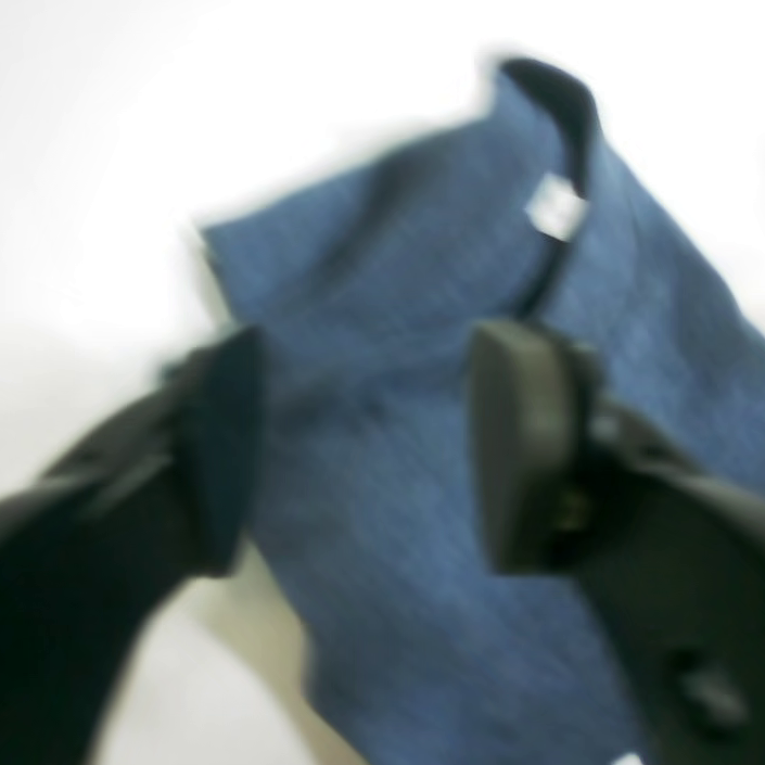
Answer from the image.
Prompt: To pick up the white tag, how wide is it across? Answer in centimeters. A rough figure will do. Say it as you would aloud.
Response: two centimetres

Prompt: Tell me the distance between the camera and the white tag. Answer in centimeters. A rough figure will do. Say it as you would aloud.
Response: twenty-one centimetres

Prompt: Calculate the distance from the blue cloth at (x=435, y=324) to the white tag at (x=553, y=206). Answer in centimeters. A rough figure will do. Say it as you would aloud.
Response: six centimetres

